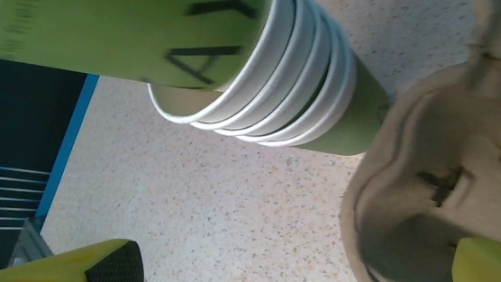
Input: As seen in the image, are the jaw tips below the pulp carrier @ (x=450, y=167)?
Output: yes
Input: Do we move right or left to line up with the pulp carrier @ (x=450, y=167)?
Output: right
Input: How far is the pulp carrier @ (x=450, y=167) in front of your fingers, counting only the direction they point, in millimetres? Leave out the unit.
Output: 70
